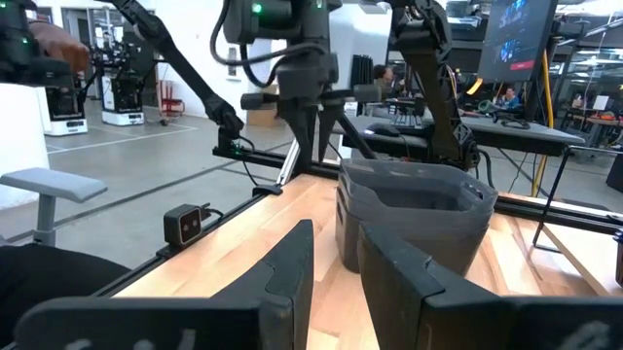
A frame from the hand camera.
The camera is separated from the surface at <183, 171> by 3.30 m.
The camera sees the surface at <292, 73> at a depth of 0.38 m.
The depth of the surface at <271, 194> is 0.67 m.
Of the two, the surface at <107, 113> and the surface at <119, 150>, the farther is the surface at <107, 113>.
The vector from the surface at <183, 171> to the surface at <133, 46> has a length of 2.74 m.
